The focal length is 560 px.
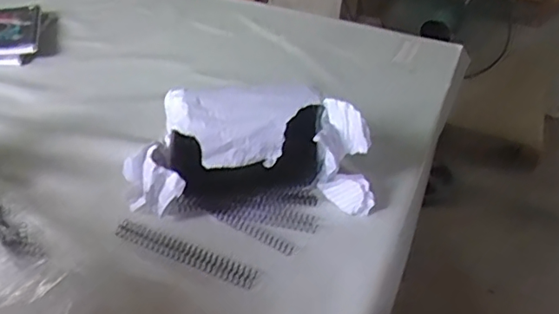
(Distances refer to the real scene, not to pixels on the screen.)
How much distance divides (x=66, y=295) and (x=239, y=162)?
215 mm

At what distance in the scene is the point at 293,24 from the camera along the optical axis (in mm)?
1058

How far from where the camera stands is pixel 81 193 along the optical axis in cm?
63.7

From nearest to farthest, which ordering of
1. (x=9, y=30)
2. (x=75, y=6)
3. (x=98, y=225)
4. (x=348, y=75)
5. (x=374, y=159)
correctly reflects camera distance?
1. (x=98, y=225)
2. (x=374, y=159)
3. (x=9, y=30)
4. (x=348, y=75)
5. (x=75, y=6)

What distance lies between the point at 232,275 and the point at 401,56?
0.640 m

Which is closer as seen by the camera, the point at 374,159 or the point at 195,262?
the point at 195,262

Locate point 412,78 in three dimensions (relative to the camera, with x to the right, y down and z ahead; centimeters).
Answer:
(25.1, -14.8, 104.8)

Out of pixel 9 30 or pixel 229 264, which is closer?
pixel 229 264

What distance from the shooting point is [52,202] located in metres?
0.629

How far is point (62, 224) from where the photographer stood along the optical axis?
2.005 feet

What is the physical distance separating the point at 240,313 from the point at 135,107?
41.9 centimetres

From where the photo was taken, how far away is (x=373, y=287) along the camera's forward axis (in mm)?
599

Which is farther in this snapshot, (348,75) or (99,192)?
(348,75)

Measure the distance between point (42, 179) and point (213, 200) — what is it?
0.206 metres

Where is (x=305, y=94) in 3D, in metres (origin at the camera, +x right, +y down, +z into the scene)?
(0.029, -0.071, 0.641)

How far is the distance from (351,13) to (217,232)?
136.4 cm

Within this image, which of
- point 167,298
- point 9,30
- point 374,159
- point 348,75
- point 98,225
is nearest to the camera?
point 167,298

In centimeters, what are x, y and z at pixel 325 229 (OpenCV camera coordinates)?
(5.2, 8.2, 62.9)

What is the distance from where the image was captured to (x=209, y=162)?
0.593 m

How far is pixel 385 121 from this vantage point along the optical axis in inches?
48.04

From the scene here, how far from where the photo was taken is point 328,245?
620mm

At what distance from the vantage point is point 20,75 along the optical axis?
2.934ft

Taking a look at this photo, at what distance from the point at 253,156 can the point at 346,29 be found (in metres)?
0.538
